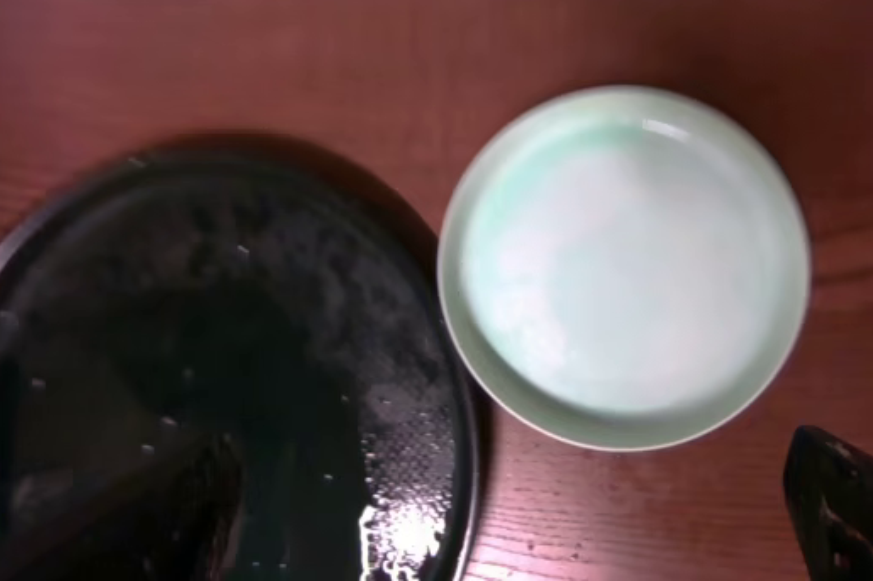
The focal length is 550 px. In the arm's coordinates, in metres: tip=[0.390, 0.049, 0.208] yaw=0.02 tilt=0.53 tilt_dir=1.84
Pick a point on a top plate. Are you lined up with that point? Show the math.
Top plate: at (626, 241)
Where the gripper would land: (559, 367)
Offset right in the image ≈ 0.037 m
Offset up in the image ≈ 0.069 m
Image right, in the arm's axes = (cos(yaw), sin(yaw)) = (cos(0.02), sin(0.02)) = (1.000, 0.020)
Image up, in the arm's axes = (-sin(yaw), cos(yaw)) = (-0.020, 1.000)
Move = offset right * image right + offset up * image up = 0.037 * (1.000, 0.020) + 0.069 * (-0.020, 1.000) = (0.036, 0.070) m
Goal = tip + move = (0.390, 0.049) + (0.036, 0.070) = (0.426, 0.119) m
Length of the move = sqrt(0.036^2 + 0.070^2) = 0.079 m
Lined up (within 0.02 m)? 0.079 >= 0.02, so no
